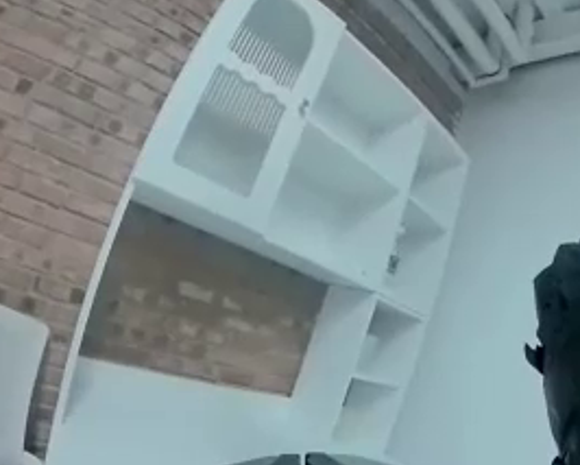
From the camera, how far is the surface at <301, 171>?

The surface at <301, 171> has a depth from the camera of 41.8 inches.

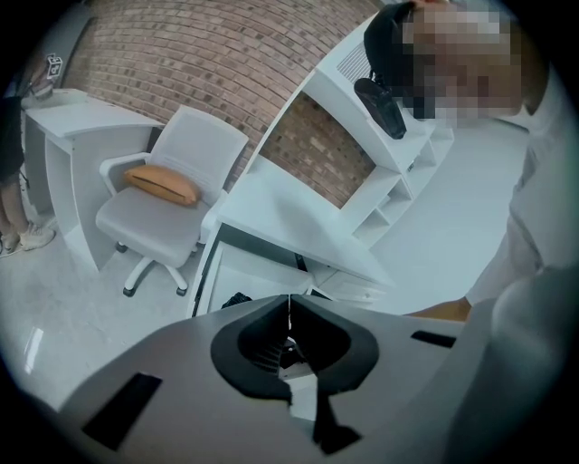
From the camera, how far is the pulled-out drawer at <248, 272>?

The pulled-out drawer at <248, 272> has a depth from the camera of 16.6 inches.

